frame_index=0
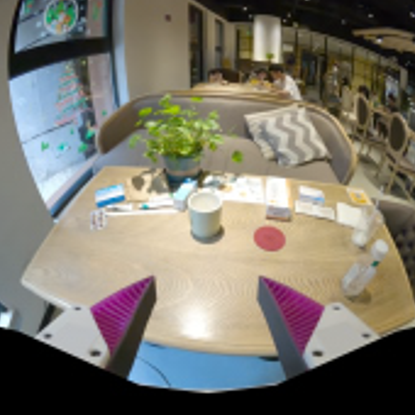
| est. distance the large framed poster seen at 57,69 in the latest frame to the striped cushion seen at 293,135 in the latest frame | 1.67 meters |
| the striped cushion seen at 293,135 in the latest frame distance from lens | 1.28 meters |
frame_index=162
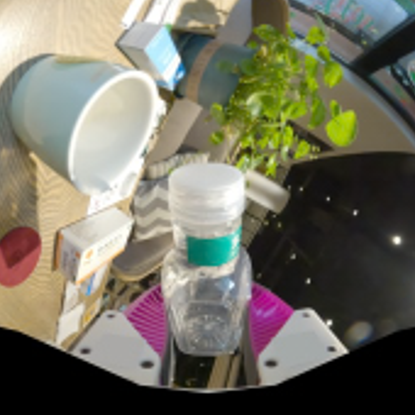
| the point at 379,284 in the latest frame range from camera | 1.90 meters |
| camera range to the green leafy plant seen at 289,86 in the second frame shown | 0.27 meters |
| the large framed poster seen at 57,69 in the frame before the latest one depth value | 0.88 meters |
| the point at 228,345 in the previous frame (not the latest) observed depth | 0.35 meters |
